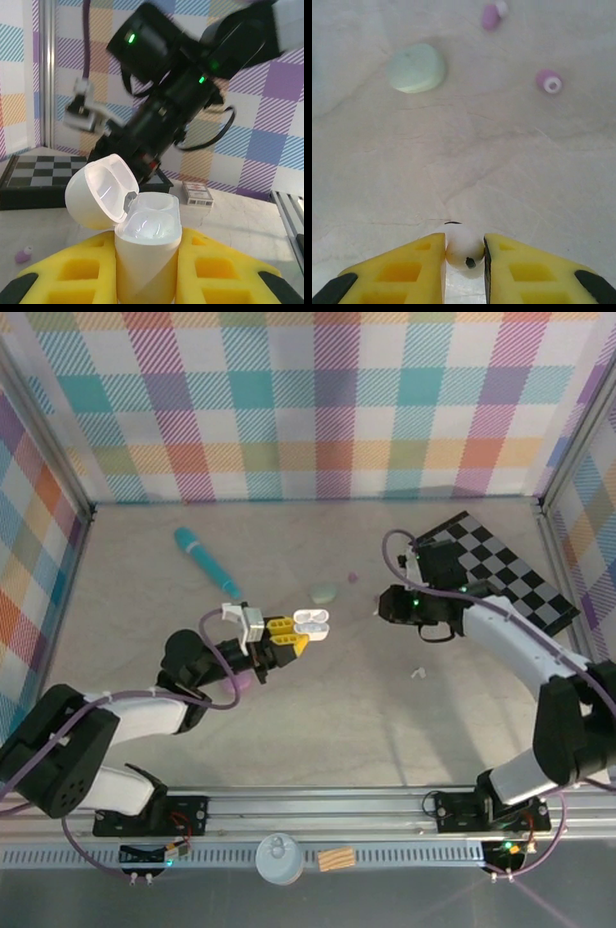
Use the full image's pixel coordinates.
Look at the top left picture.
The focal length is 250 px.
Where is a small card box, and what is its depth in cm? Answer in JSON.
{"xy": [198, 193], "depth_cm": 58.8}
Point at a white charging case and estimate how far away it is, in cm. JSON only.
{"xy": [147, 244], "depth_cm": 6.8}
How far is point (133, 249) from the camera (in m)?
0.069
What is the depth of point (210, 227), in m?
0.495
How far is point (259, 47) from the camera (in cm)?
23.6
